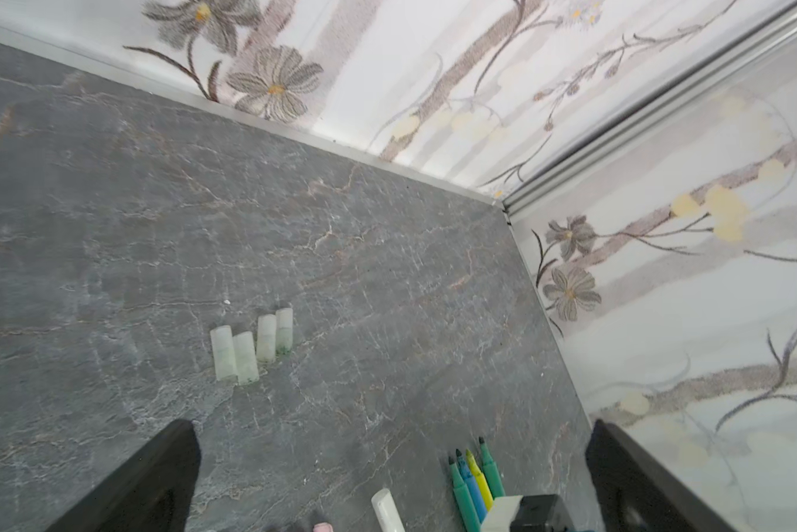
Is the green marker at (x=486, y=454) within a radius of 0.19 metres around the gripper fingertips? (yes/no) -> no
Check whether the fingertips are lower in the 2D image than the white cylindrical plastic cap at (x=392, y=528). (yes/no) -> no
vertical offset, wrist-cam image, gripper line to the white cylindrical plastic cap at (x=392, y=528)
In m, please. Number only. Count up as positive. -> -0.232
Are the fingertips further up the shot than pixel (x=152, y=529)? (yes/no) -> yes
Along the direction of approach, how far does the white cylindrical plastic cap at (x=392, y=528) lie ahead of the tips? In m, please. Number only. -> 0.099
